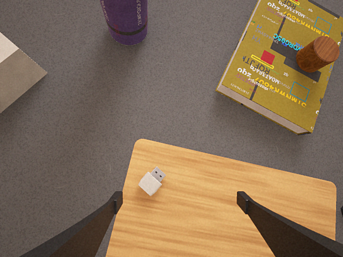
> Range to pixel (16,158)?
Pixel (16,158) lies at roughly 19.8 cm from the camera.
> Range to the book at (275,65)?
The book at (275,65) lies at roughly 23.9 cm from the camera.
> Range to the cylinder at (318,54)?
The cylinder at (318,54) lies at roughly 21.6 cm from the camera.
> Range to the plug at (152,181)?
The plug at (152,181) lies at roughly 20.2 cm from the camera.
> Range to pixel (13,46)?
Pixel (13,46) lies at roughly 17.0 cm from the camera.
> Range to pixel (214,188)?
Pixel (214,188) lies at roughly 22.2 cm from the camera.
